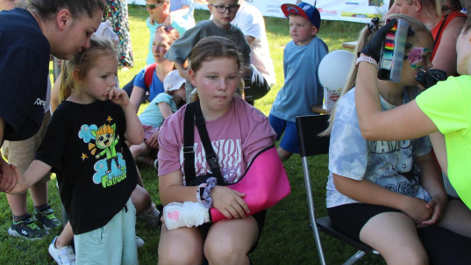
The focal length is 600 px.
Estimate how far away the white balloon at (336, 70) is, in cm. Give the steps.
Opposite edges: (343, 49), (326, 88)
Actual size ≈ 22.4 cm
Apparent size = √((343 − 326)² + (88 − 49)²) = 43 px
Depth = focal length × actual size ÷ apparent size = 600 × 22.4 ÷ 43 = 312.6 cm
